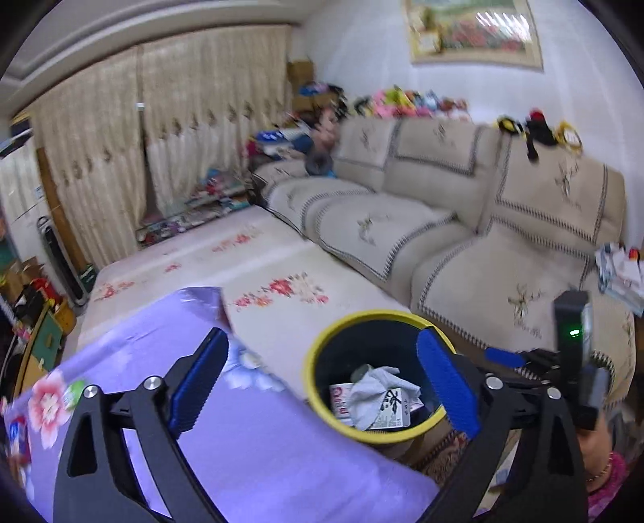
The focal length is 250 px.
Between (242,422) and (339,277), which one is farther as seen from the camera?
(339,277)

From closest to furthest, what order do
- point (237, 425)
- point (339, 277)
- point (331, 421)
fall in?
point (237, 425)
point (331, 421)
point (339, 277)

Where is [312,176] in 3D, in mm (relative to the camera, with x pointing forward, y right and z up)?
(2002, -66, 748)

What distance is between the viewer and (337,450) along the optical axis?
0.659 ft

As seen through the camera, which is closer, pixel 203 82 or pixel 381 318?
pixel 381 318

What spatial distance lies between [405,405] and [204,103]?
2822 mm

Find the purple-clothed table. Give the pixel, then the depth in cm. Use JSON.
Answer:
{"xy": [250, 443], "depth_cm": 20.8}

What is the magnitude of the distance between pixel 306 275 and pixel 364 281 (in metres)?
0.32

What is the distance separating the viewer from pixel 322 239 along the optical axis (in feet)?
4.65

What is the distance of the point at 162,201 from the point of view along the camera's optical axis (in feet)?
7.35

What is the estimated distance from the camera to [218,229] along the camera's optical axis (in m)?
2.02

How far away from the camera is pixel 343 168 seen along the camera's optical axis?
6.306 feet

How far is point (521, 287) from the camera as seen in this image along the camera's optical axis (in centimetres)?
65.8

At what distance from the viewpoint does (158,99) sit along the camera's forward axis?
1.67m

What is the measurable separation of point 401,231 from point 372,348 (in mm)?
707

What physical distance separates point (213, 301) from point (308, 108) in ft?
7.48

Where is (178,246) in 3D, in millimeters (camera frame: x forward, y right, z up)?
(1855, -1203, 158)

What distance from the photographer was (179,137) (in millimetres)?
2020
